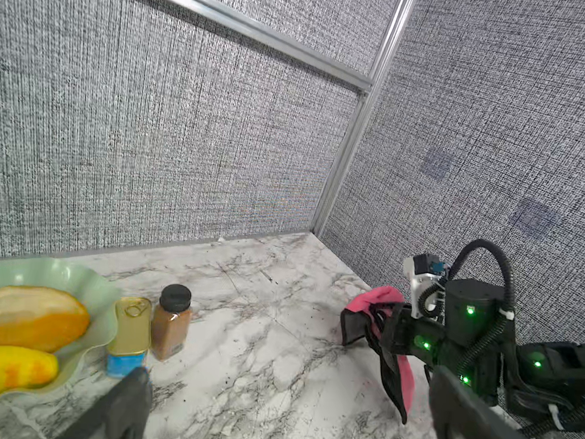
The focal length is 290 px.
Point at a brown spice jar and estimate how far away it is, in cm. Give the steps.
Location: (172, 322)
Opposite edges: (161, 361), (179, 284)
Size in the image = sqrt((179 - 161)^2 + (361 - 284)^2) = 79 px
True size: about 11.2 cm
Distance from the camera = focal length * true size / size in the image = 290 * 11.2 / 79 = 41.1 cm
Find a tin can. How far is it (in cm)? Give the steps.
Location: (131, 324)
Opposite edges: (116, 335), (150, 341)
Size in the image = sqrt((150 - 116)^2 + (341 - 335)^2) = 35 px
True size: about 4.6 cm
Distance from the camera = focal length * true size / size in the image = 290 * 4.6 / 35 = 38.1 cm
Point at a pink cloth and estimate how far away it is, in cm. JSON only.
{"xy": [373, 299], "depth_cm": 48.8}
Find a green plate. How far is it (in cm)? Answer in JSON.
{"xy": [92, 284], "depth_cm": 45.5}
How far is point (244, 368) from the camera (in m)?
0.473
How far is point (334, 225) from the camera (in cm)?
99.3
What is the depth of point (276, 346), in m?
0.533
